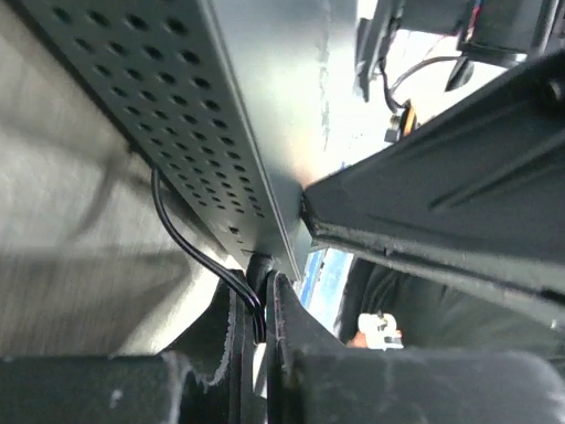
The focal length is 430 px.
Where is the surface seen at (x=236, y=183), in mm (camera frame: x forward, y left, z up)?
(94, 10, 6)

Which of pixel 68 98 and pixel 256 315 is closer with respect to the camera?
pixel 68 98

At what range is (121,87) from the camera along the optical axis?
0.070 metres

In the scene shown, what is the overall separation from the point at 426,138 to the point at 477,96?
1.8cm

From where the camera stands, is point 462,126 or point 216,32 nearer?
point 216,32

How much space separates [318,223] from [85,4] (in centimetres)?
8.7

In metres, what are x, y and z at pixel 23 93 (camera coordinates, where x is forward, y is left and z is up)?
(0.066, 0.040, 0.019)

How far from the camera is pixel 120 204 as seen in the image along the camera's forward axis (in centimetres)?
9.8

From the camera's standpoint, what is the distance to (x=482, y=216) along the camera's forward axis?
4.44 inches

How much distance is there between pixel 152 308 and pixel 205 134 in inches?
2.72

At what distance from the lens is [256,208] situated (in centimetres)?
10.5

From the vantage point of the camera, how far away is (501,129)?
123mm

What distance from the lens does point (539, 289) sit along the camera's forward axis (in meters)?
0.113

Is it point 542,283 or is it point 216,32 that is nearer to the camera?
point 216,32

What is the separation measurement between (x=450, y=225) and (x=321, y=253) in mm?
300

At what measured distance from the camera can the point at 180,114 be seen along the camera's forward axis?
0.073 metres

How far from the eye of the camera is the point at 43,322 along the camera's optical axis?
82mm

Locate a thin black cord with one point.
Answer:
[163, 219]
